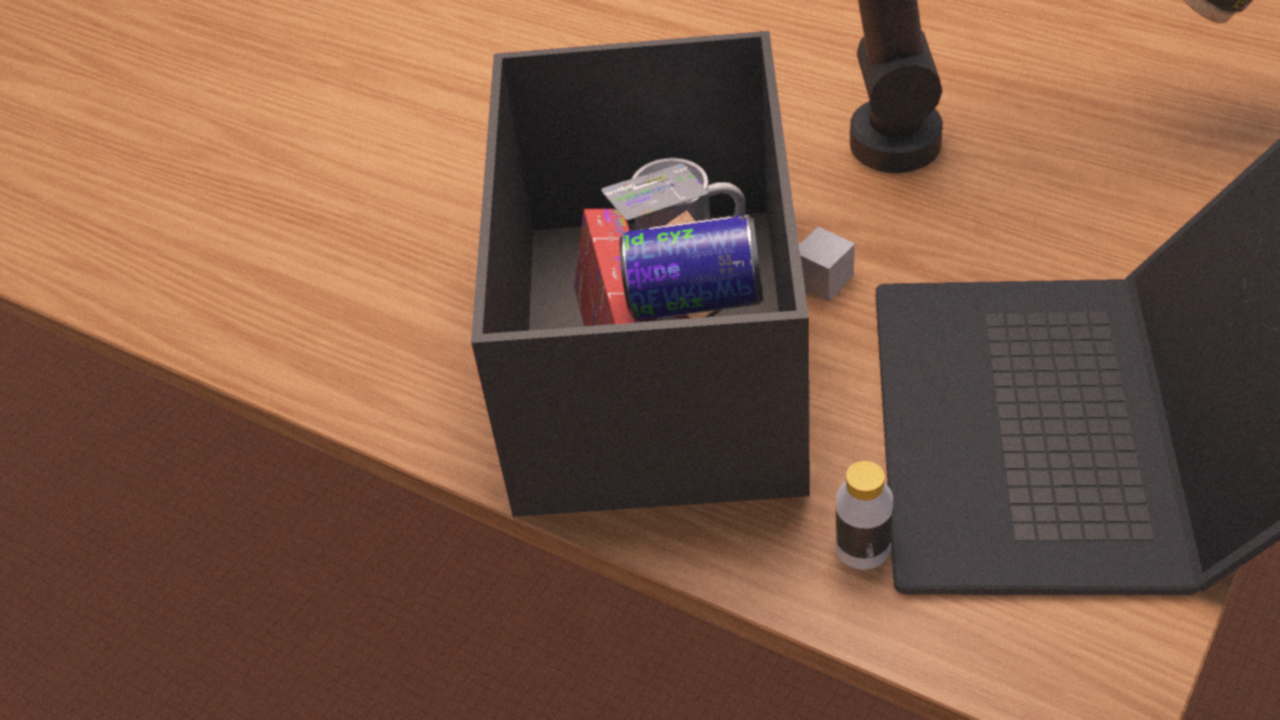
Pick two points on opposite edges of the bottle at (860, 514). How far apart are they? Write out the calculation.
Actual size ≈ 4.4 cm
Endpoints: (836, 514), (891, 516)
Apparent size = √((891 − 836)² + (516 − 514)²) = 55 px
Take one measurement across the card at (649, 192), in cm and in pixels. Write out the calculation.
Actual size ≈ 8.4 cm
Endpoints: (614, 204), (695, 178)
Apparent size = √((695 − 614)² + (204 − 178)²) = 85 px
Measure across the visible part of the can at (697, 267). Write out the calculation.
Actual size ≈ 10.9 cm
Endpoints: (622, 277), (758, 259)
Apparent size = √((758 − 622)² + (277 − 259)²) = 137 px
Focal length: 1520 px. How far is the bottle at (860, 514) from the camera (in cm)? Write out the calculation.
Depth = focal length × actual size / apparent size = 1520 × 4.4 / 55 = 121.6 cm
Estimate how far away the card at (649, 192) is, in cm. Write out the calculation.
Depth = focal length × actual size / apparent size = 1520 × 8.4 / 85 = 150.2 cm
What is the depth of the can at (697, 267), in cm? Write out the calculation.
Depth = focal length × actual size / apparent size = 1520 × 10.9 / 137 = 120.9 cm
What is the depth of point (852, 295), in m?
1.483
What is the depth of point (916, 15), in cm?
149.5
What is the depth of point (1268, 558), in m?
2.316
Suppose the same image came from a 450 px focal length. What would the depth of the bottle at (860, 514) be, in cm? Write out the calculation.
Depth = focal length × actual size / apparent size = 450 × 4.4 / 55 = 36.0 cm
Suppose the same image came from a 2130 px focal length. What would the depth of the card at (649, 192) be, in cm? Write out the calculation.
Depth = focal length × actual size / apparent size = 2130 × 8.4 / 85 = 210.5 cm
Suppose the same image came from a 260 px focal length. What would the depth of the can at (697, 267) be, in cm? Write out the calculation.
Depth = focal length × actual size / apparent size = 260 × 10.9 / 137 = 20.7 cm
